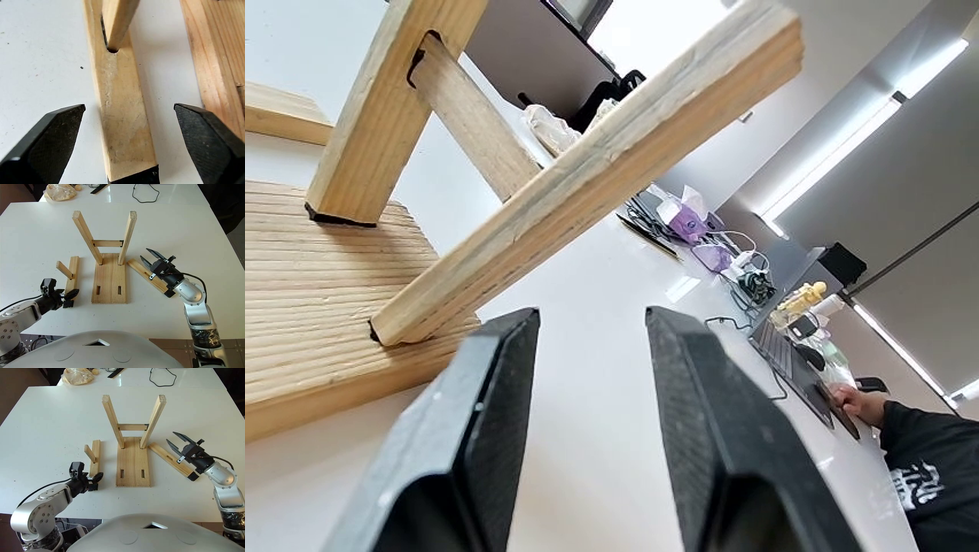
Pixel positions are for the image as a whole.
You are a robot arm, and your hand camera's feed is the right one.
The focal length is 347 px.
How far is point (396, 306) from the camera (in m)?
0.166
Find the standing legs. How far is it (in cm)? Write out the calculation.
Location: (579, 161)
Edges: (567, 151), (613, 208)
Apparent size = √((613 - 567)² + (208 - 151)²) = 73 px
Actual size ≈ 2.6 cm
Distance = focal length · actual size / apparent size = 347 · 2.6 / 73 = 12.4 cm
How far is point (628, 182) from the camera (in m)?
0.127
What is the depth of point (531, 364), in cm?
9.6
